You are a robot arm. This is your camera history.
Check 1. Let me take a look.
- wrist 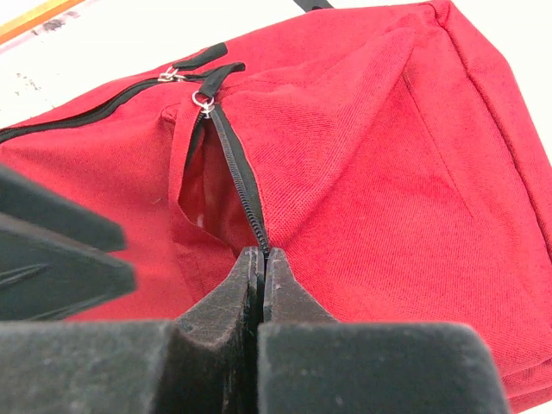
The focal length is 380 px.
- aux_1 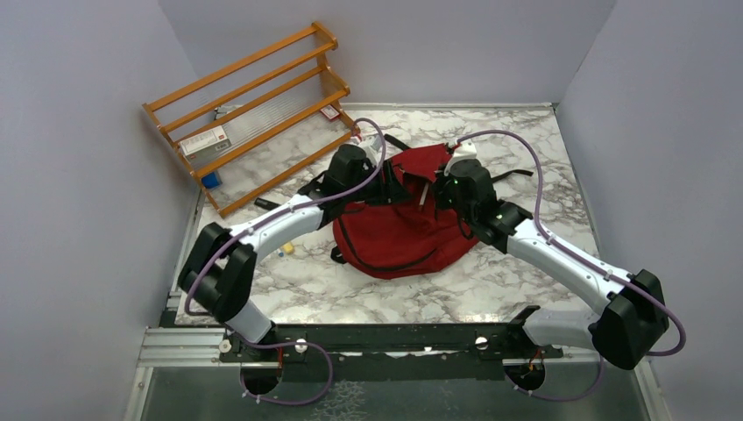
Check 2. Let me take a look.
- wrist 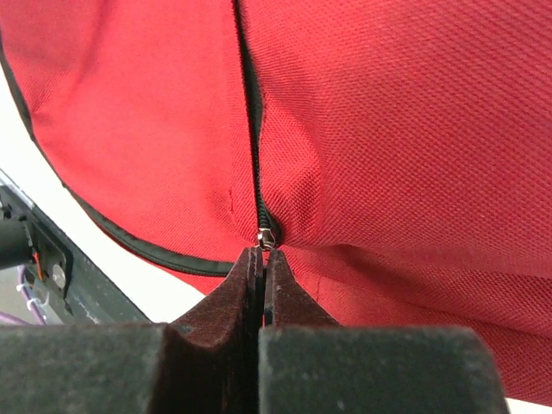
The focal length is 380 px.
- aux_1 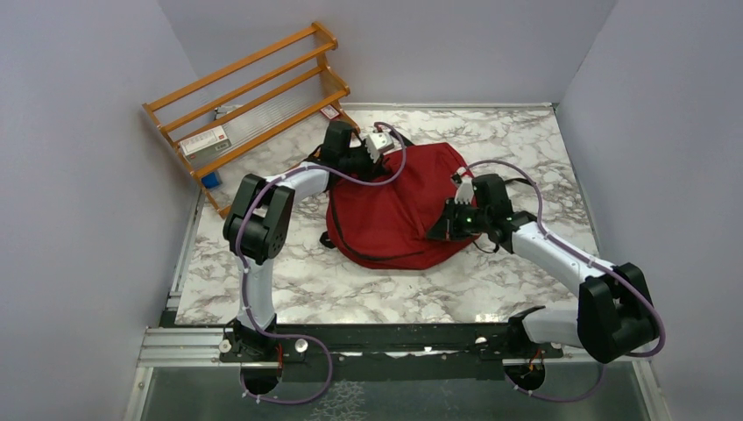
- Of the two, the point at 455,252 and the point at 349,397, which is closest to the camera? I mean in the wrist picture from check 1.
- The point at 349,397
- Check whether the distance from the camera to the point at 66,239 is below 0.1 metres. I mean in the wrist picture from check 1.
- No
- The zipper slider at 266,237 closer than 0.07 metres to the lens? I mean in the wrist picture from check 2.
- No
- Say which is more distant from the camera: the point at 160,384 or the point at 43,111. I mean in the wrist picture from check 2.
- The point at 43,111
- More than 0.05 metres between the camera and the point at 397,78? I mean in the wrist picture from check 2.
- Yes
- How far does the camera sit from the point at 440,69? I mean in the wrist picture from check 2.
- 0.107 metres
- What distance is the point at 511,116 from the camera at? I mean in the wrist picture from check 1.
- 0.253 metres
